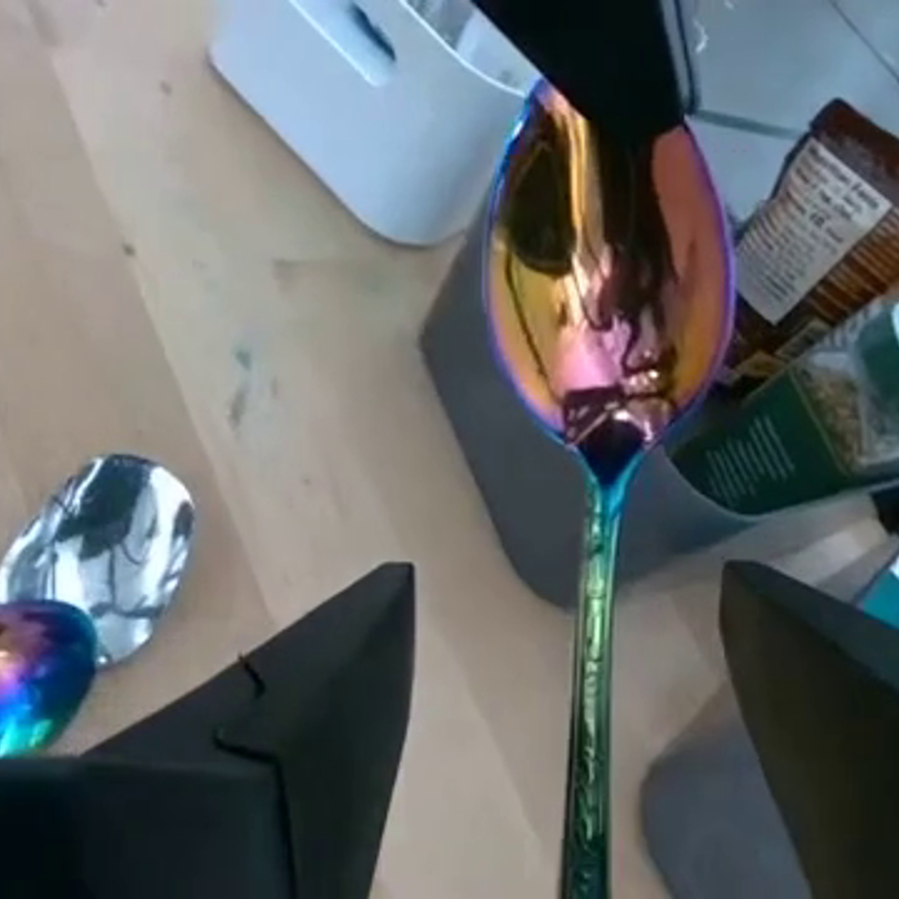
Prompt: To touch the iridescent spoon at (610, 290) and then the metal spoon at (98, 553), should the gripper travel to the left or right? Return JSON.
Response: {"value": "left"}

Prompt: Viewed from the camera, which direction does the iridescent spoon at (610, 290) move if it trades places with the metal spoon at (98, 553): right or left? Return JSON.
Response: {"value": "left"}

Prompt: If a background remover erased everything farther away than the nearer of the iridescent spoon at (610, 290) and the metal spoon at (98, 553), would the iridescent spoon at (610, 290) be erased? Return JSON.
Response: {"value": "no"}

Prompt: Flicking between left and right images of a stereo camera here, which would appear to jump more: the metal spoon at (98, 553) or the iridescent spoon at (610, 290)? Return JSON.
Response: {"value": "the iridescent spoon"}

